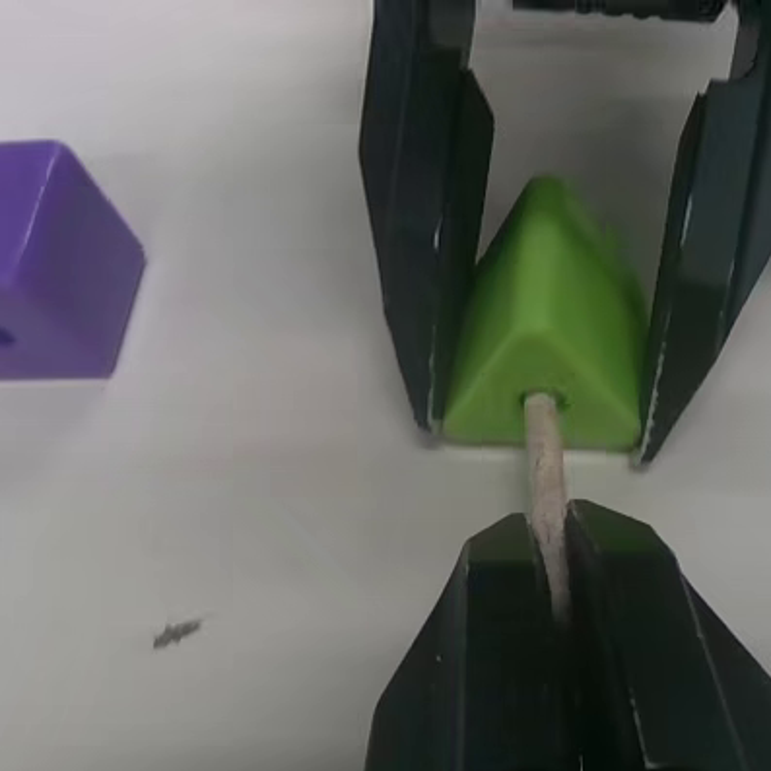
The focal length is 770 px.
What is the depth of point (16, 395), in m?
0.138
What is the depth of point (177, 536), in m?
0.123
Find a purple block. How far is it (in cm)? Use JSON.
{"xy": [0, 257], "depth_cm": 11.4}
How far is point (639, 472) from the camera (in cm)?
11.9
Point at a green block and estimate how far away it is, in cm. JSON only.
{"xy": [556, 309], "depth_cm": 10.6}
